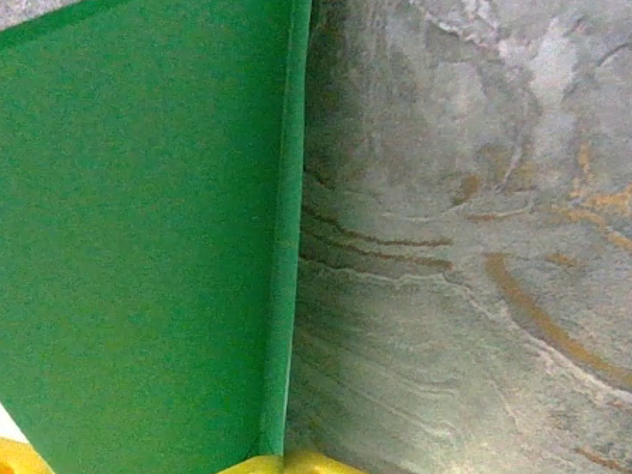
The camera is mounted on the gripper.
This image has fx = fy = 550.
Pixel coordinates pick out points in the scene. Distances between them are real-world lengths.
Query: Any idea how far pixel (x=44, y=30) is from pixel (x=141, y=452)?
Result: 7.0 centimeters
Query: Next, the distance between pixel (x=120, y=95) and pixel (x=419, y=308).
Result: 5.8 centimeters
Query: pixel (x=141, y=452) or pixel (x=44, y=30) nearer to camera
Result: pixel (x=44, y=30)
